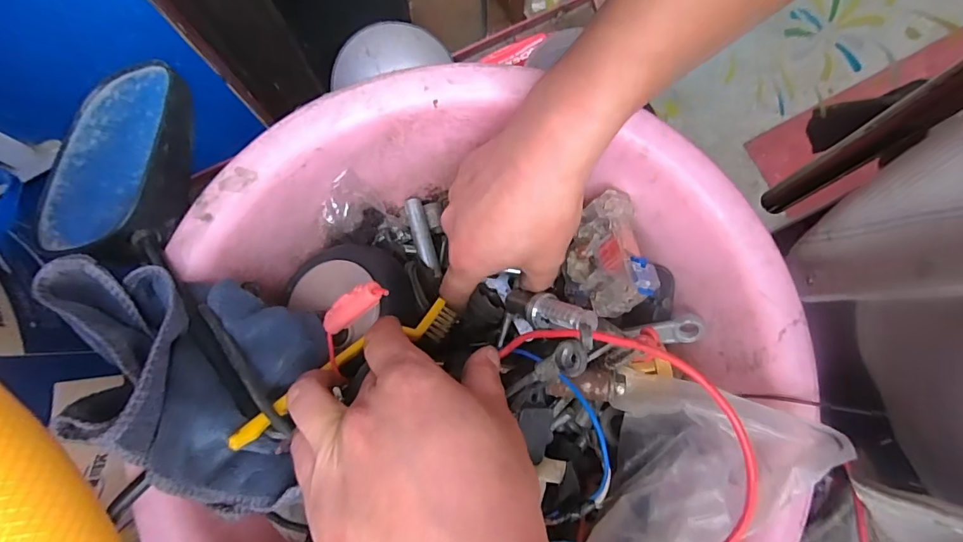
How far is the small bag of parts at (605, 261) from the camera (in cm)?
33.0
